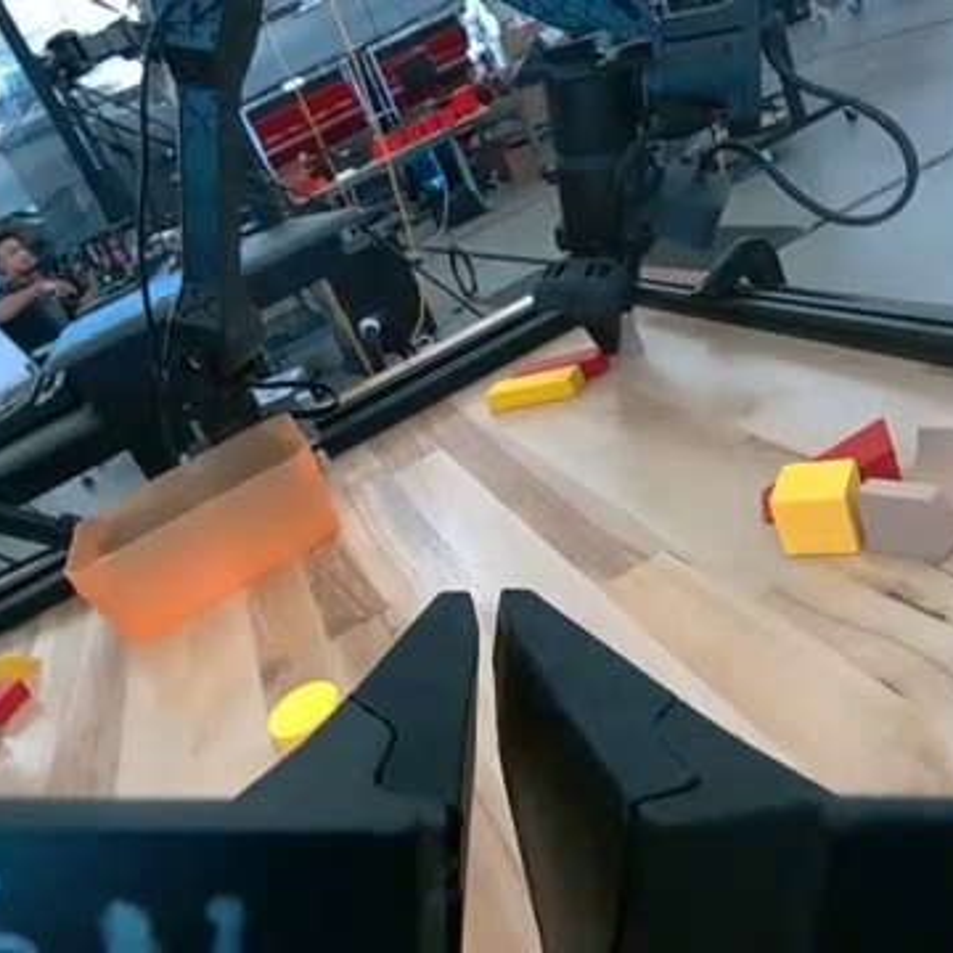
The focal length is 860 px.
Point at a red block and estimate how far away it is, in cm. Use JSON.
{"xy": [866, 448], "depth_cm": 38.1}
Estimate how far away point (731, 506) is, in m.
0.428
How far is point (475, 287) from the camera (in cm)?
482.0
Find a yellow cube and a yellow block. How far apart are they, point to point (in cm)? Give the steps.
Yellow cube: pixel (814, 493), depth ≈ 35.8 cm
Yellow block: pixel (297, 705), depth ≈ 32.9 cm
Offset in the image plane ≈ 22.8 cm
Depth offset = 35.8 − 32.9 = 2.9 cm
Distance = √(offset in the image plane² + depth offset²) = √(22.8² + 2.9²) = 23.0 cm
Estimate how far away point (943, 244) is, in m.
2.895
